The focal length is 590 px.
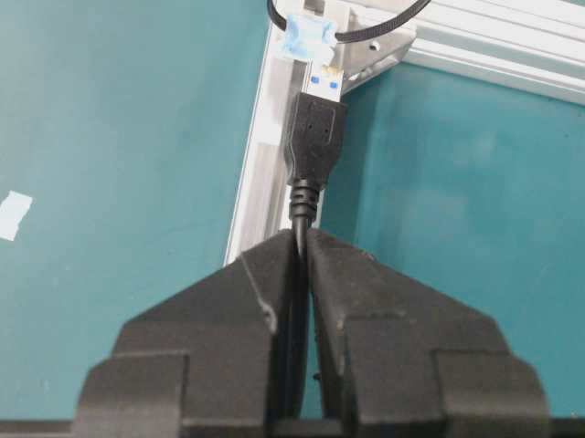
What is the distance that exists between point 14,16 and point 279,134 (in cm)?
11.8

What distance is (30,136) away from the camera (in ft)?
0.728

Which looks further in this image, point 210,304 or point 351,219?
point 351,219

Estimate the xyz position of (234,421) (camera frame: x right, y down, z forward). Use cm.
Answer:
(-0.6, 2.1, 6.4)

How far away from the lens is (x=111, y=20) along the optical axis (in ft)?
0.788

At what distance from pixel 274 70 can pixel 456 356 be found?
0.162 meters

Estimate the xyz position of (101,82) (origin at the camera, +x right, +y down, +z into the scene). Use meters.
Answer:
(-0.073, -0.057, 0.233)

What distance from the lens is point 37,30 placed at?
23.3 cm

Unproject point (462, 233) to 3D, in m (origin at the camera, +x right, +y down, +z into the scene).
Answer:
(0.071, 0.002, 0.243)

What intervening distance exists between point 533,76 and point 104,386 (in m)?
0.232

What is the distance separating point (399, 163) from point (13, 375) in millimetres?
165

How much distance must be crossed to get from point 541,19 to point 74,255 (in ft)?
0.672

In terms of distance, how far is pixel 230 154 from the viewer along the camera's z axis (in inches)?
9.24

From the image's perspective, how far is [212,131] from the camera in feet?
0.774

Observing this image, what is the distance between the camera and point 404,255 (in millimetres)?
236

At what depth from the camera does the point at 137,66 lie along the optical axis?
0.237 m

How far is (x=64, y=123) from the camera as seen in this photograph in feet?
0.740

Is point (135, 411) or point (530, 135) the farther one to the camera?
point (530, 135)

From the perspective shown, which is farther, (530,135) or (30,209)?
(530,135)

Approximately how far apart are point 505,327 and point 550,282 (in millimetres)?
29

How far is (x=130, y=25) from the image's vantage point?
24.1 centimetres

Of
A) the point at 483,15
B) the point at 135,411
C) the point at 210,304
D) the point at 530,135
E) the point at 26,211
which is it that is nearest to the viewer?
the point at 135,411

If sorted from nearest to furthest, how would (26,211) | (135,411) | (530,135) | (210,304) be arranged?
(135,411) → (210,304) → (26,211) → (530,135)
